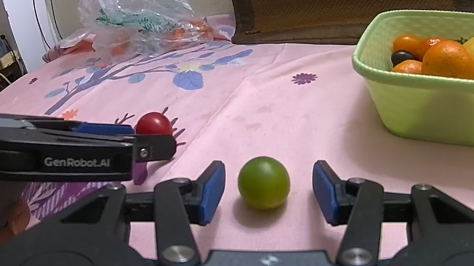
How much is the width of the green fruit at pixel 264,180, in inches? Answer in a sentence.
To fit around the green fruit at pixel 264,180, the fingers should spread 1.0 in.
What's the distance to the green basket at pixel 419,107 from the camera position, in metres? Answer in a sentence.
In this image, the depth of the green basket at pixel 419,107 is roughly 0.165 m.
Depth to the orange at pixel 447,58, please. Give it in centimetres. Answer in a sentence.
Along the camera's viewing axis, the orange at pixel 447,58 is 15.6 cm out.
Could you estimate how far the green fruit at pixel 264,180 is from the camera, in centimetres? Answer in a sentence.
Relative to the camera, the green fruit at pixel 264,180 sits at a depth of 14.1 cm.
